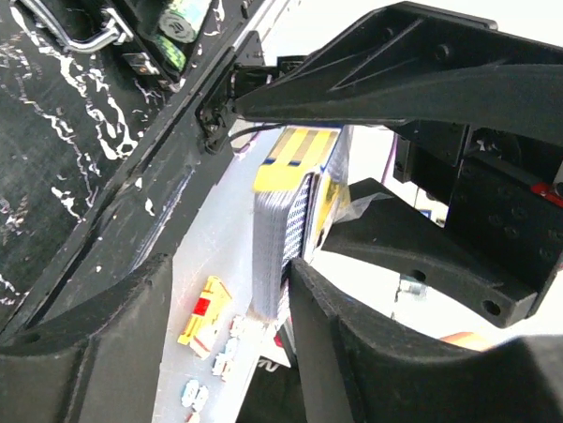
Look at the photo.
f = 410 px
- the spot at [335, 45] z-depth: 174 mm.
- distance the spot at [314, 190] to the spot at [122, 326]: 78 mm.
- the spot at [12, 212] depth value: 279 mm.
- farthest of the spot at [48, 146] and the spot at [122, 326]: The spot at [48, 146].
- nearer item, the spot at [275, 356] vs the spot at [75, 49]: The spot at [75, 49].
- estimated 3D distance, the spot at [275, 356] to the spot at [48, 146]: 930 mm.
- camera-to-spot at [314, 190] distance: 137 mm.
